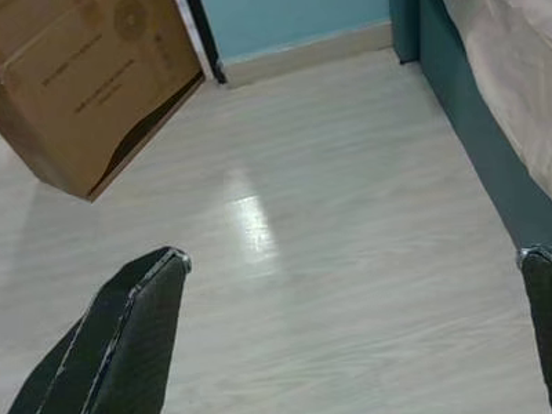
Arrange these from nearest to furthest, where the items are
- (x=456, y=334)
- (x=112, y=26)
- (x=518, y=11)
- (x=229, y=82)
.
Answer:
1. (x=518, y=11)
2. (x=456, y=334)
3. (x=112, y=26)
4. (x=229, y=82)

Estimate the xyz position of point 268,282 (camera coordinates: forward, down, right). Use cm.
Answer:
(97.8, 13.0, -1.2)

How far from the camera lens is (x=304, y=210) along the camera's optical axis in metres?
1.052

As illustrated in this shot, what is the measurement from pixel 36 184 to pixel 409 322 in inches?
34.03

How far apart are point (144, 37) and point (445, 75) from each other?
0.611 meters

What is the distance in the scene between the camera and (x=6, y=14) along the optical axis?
924mm

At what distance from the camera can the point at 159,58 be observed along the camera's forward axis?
1.226m

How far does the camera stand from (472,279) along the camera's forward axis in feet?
2.896

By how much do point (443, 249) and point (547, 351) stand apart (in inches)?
33.99

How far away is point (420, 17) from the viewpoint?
3.749 ft

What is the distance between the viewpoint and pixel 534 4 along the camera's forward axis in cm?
68.2

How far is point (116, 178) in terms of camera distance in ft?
4.010

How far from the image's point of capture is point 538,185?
735 millimetres

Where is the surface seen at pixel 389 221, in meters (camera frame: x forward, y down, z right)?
(0.988, 0.025, 0.203)

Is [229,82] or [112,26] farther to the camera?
[229,82]

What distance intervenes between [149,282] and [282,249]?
0.921m

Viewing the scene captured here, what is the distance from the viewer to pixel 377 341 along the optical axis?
0.868 metres

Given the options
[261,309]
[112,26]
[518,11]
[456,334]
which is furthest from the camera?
[112,26]

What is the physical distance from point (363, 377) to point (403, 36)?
0.730 m

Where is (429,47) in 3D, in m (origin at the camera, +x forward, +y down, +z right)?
(1.102, -0.320, 0.309)

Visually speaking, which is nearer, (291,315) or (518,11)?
(518,11)

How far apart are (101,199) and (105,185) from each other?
32mm

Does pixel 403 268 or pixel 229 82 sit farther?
pixel 229 82
